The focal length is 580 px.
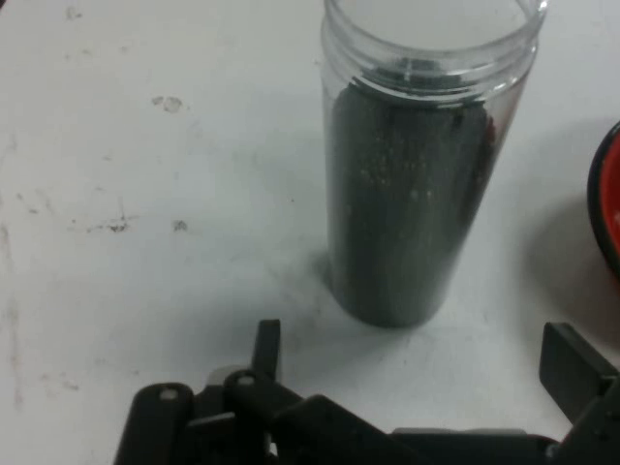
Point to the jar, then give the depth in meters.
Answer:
[424, 160], 0.185 meters

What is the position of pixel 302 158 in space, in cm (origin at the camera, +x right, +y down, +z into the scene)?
(-0.5, -4.5, 35.6)

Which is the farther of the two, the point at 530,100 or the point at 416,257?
the point at 530,100

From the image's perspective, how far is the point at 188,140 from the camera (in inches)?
14.46

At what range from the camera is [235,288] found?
12.29 inches

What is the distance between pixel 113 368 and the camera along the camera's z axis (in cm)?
29.2

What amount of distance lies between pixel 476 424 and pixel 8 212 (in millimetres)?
281

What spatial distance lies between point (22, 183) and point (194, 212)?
108 millimetres

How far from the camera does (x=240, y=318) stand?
0.995ft

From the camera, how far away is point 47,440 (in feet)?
0.904

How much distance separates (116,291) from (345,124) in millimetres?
184

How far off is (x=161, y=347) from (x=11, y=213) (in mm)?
129

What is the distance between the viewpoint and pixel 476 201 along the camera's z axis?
221mm

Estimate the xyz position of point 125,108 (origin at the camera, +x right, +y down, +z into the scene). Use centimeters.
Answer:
(-12.0, -8.0, 38.3)

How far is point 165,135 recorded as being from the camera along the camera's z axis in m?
0.371

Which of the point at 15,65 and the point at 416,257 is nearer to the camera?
the point at 416,257

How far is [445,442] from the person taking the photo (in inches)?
4.16

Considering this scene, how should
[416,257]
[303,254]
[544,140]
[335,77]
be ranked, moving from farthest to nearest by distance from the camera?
[544,140]
[303,254]
[416,257]
[335,77]
